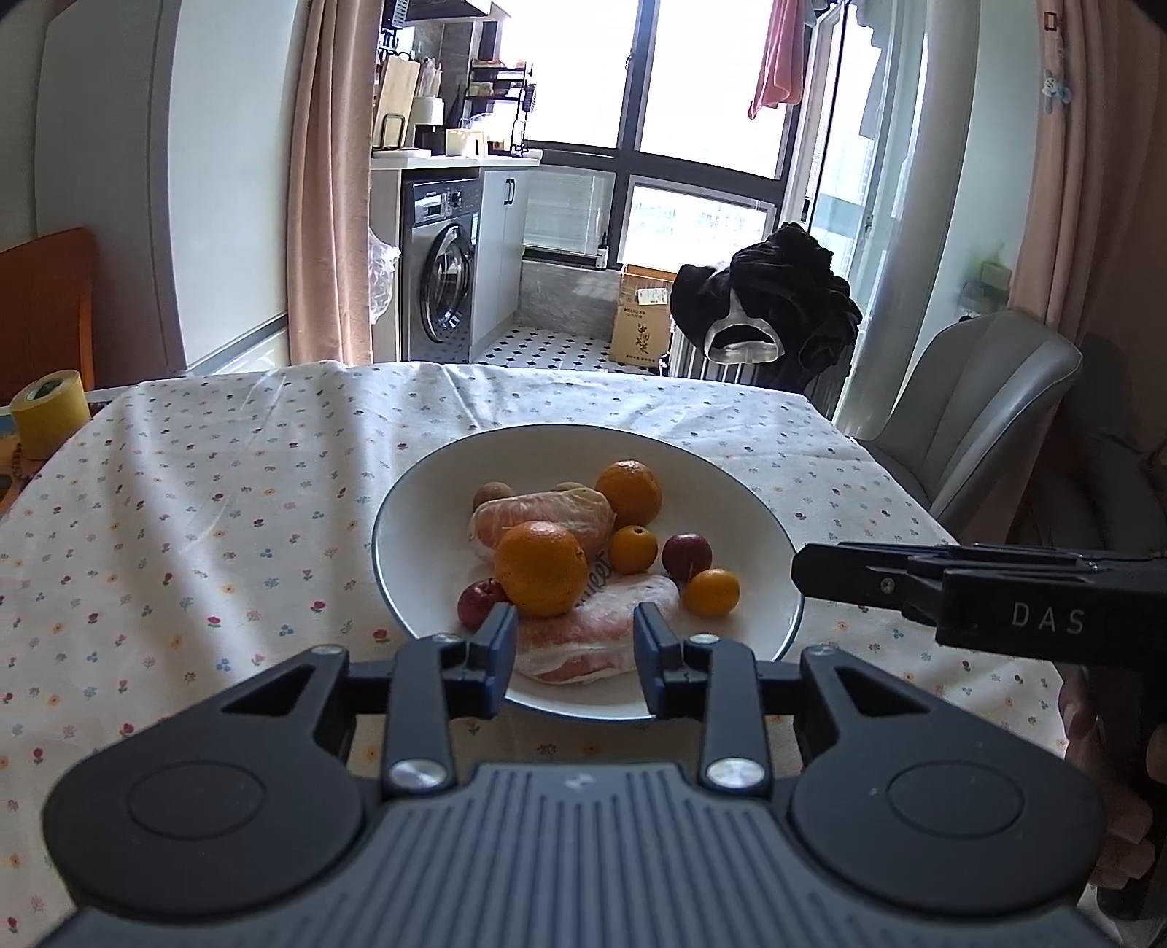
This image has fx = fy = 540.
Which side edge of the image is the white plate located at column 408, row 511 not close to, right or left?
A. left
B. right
B.
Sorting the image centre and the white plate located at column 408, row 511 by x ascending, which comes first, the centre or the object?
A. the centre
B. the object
B.
